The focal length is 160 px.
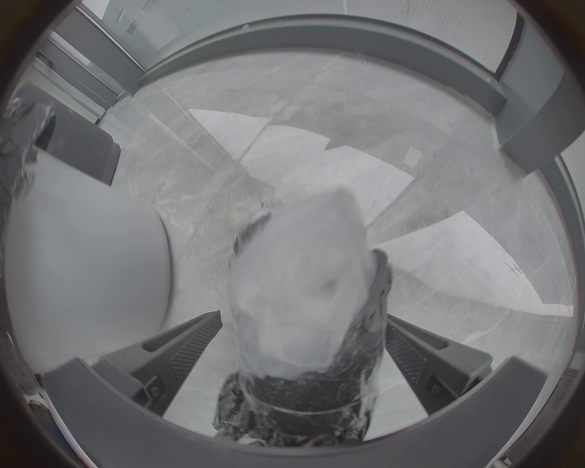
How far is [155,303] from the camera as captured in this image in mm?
129

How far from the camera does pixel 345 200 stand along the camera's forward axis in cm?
12.5

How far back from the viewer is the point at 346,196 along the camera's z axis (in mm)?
126
